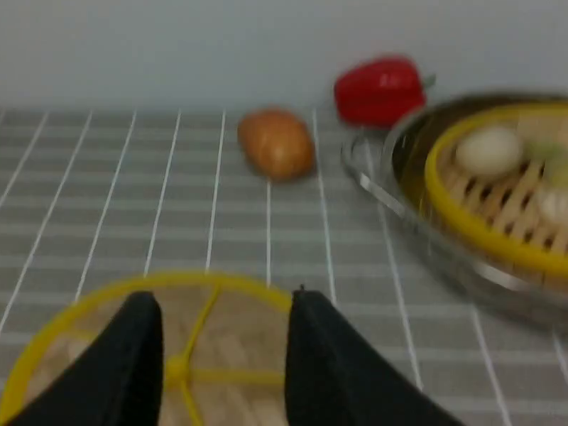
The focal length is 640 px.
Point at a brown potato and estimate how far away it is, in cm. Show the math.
Pixel: (272, 133)
Edges: (262, 110), (291, 178)
Size in the image = √((291 - 262)² + (178 - 110)²) = 74 px
Actual size ≈ 6.7 cm
Distance = focal length · actual size / size in the image = 640 · 6.7 / 74 = 57.9 cm
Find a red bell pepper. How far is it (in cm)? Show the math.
Pixel: (380, 87)
Edges: (339, 114), (418, 74)
Size in the image = √((418 - 339)² + (114 - 74)²) = 89 px
Actual size ≈ 8.3 cm
Distance = focal length · actual size / size in the image = 640 · 8.3 / 89 = 59.7 cm
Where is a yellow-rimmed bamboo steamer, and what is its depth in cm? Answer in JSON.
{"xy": [481, 201], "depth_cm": 49.3}
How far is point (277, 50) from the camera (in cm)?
63.4
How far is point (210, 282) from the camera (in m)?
0.432
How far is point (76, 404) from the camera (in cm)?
7.8
